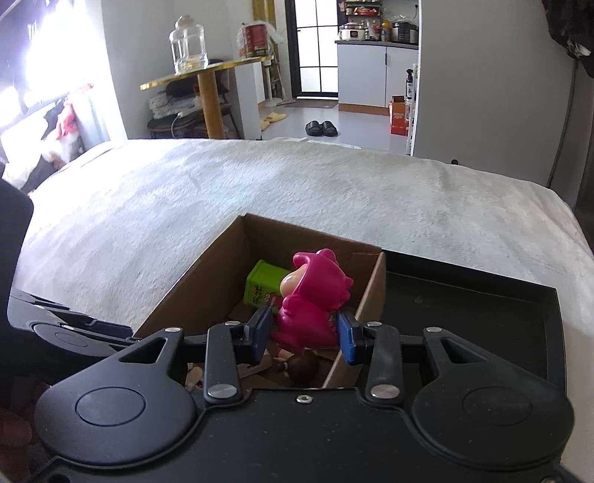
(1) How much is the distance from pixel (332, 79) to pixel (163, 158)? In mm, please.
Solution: Around 2668 millimeters.
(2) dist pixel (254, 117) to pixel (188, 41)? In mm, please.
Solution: I'd say 1156 millimeters.
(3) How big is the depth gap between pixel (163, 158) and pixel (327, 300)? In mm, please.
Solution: Estimated 596 millimeters.
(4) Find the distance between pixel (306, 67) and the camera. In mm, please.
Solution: 2732 millimeters, roughly.
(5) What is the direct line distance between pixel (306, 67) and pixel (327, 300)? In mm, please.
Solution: About 3332 millimeters apart.
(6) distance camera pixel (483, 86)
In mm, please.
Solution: About 1029 millimeters from the camera.
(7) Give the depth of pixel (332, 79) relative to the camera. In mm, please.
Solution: About 2724 millimeters from the camera.
